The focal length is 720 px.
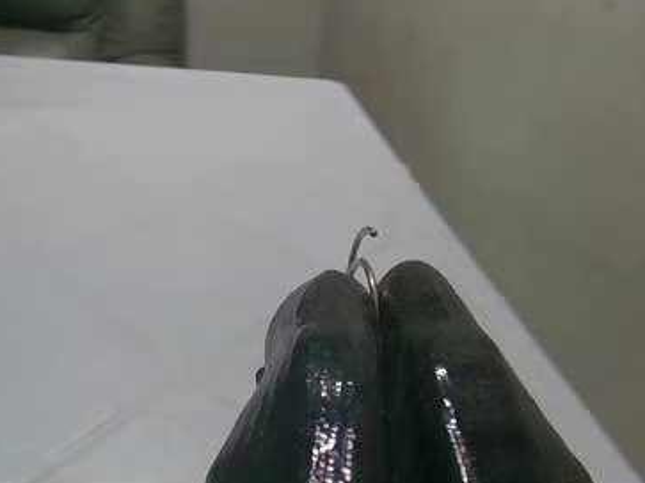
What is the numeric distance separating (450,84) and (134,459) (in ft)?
3.030

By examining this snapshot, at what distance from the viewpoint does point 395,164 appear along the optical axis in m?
0.567

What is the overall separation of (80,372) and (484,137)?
0.764m

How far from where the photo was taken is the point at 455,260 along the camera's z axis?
1.369 feet

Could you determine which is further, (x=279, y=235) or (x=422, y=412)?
(x=279, y=235)

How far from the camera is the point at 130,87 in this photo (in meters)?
0.808

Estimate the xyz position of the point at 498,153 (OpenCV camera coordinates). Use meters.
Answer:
(0.218, -0.109, 0.915)

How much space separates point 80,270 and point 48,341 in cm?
6.4

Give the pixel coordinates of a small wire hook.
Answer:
(354,258)

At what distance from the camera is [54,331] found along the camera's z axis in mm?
302

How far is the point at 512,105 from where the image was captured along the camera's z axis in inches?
35.01

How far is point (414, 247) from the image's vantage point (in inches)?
16.77

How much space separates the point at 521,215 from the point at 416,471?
2.706 feet

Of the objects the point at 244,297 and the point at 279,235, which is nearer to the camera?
the point at 244,297

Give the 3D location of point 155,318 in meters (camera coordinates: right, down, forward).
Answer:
(-0.075, 0.035, 0.320)

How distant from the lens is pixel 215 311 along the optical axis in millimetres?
333

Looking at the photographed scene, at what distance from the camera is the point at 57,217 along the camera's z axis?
1.332 ft

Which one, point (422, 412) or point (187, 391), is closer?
point (422, 412)
